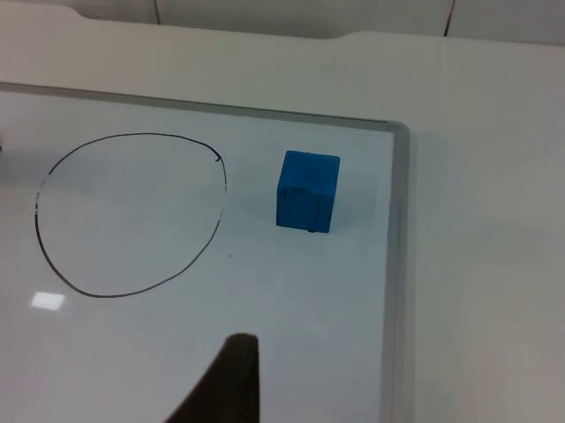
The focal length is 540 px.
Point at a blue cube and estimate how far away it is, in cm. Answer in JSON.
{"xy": [309, 174], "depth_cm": 46.7}
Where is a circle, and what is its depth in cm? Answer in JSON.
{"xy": [130, 203], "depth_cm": 51.6}
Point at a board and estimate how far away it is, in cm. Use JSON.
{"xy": [169, 251], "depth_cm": 47.7}
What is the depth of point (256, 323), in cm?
43.0
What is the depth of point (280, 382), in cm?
39.8
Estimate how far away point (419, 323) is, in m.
0.434
